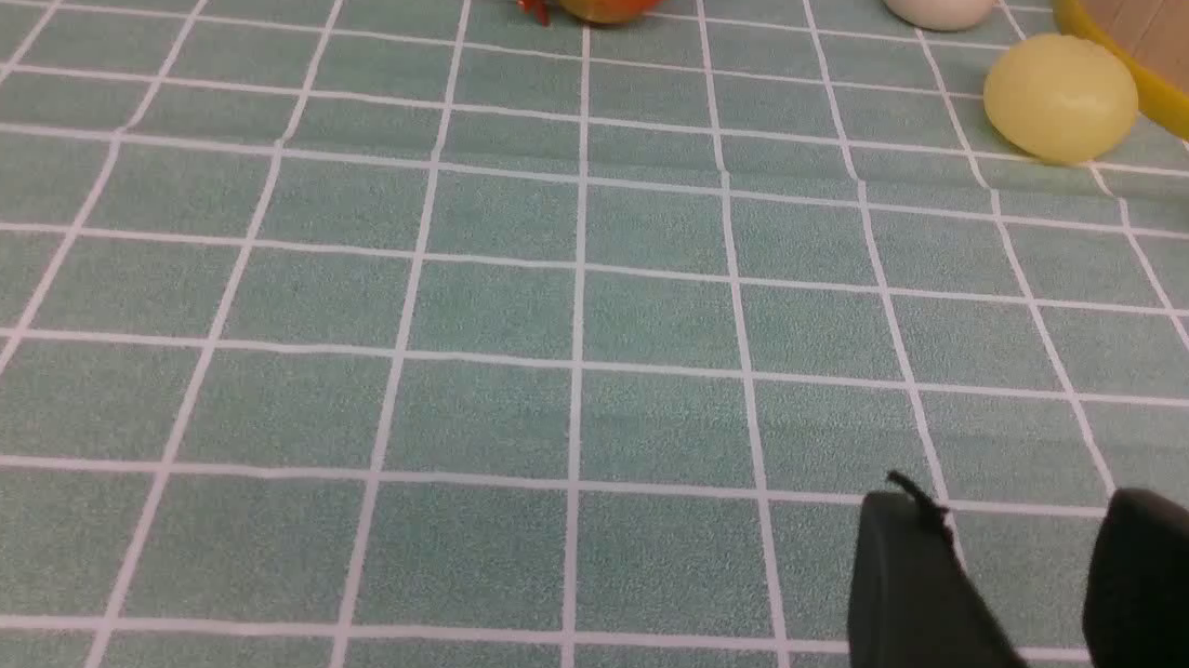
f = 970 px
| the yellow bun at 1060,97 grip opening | 5.3 centimeters |
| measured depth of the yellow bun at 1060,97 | 34.4 centimeters |
